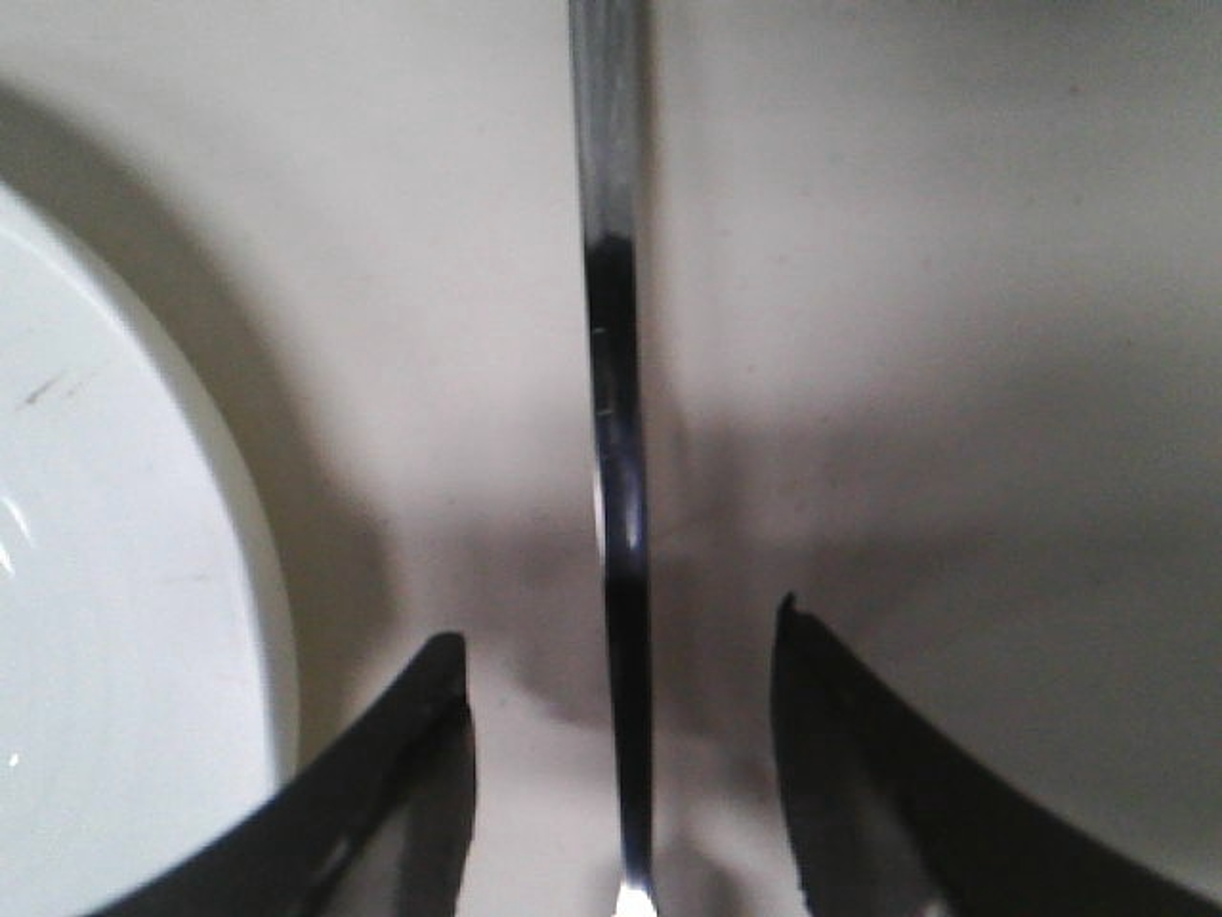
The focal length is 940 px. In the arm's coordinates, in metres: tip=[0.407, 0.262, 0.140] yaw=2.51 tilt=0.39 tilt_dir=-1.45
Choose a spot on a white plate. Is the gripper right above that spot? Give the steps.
White plate: at (149, 698)
Where the gripper would land: (661, 651)
Error right in the image ≈ -0.083 m
Error up in the image ≈ -0.011 m
Image right, in the arm's axes = (cos(yaw), sin(yaw)) = (cos(2.51), sin(2.51)) = (-0.807, 0.590)
Image up, in the arm's axes = (-sin(yaw), cos(yaw)) = (-0.590, -0.807)
Move = error right × image right + error up × image up = -0.083 × (-0.807, 0.590) + (-0.011) × (-0.590, -0.807) = (0.073, -0.040) m
Target = tip + move = (0.407, 0.262) + (0.073, -0.040) = (0.480, 0.222) m
Distance to move = √(0.073² + (-0.040)²) = 0.083 m
Lined up (within 0.02 m)? 0.083 ≥ 0.02, so no
